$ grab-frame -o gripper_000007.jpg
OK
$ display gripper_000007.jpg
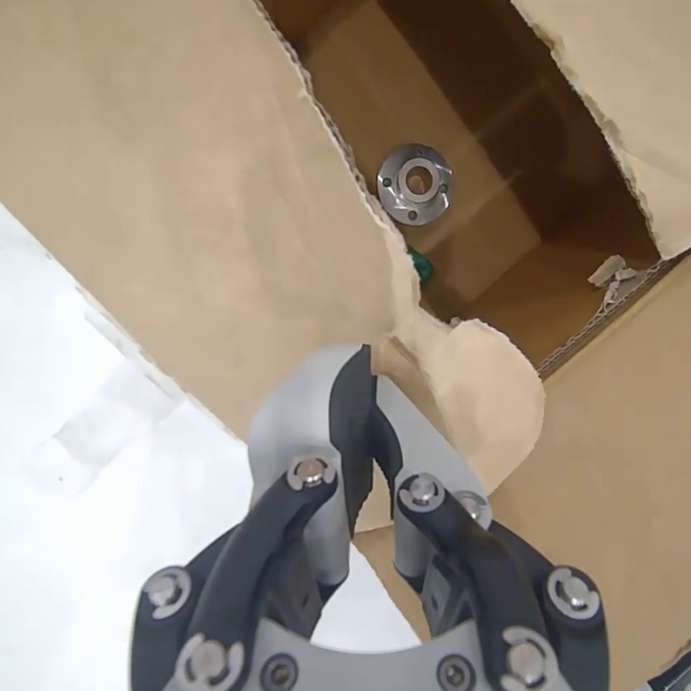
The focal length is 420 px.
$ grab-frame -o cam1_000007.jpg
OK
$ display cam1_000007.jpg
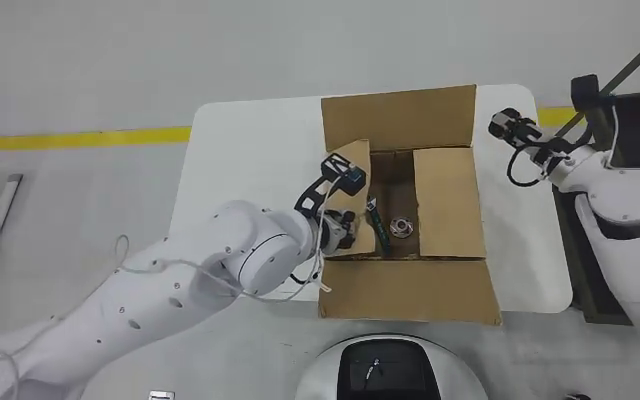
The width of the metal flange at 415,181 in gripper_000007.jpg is 5.7 centimetres.
